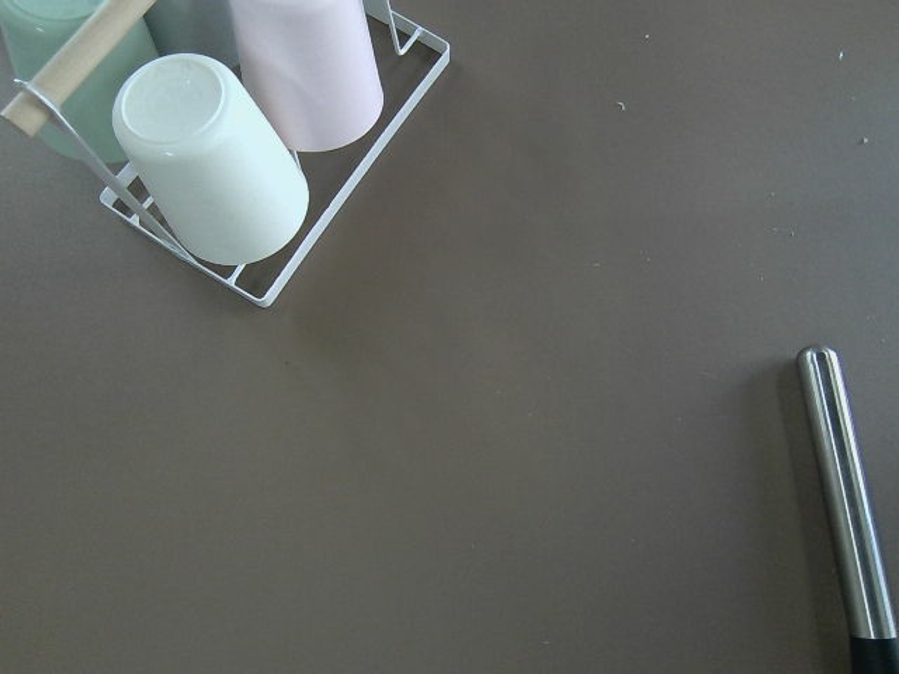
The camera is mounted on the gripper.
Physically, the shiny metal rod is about 172 millimeters in length.
